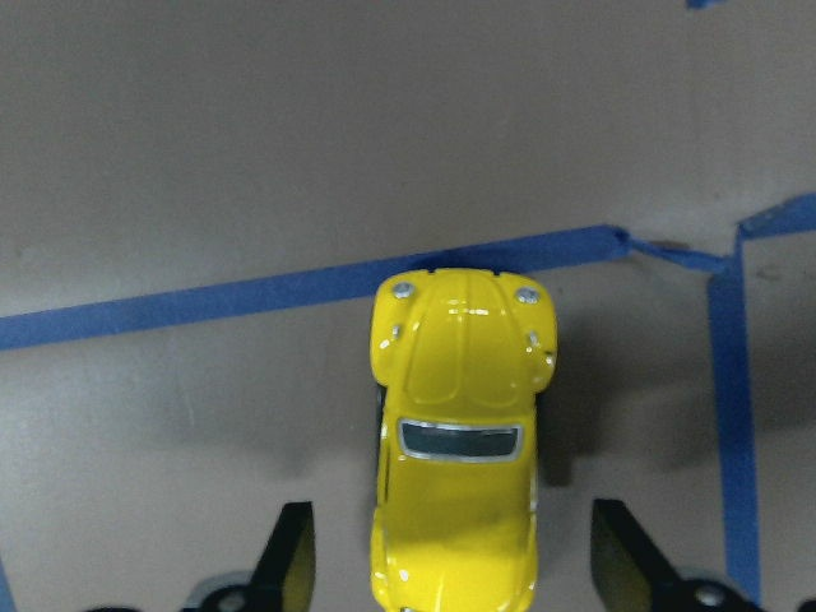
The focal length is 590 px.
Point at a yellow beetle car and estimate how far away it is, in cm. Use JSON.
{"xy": [463, 338], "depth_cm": 15.0}
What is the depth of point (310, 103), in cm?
16.6
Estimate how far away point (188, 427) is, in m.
0.19
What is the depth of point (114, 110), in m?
0.17
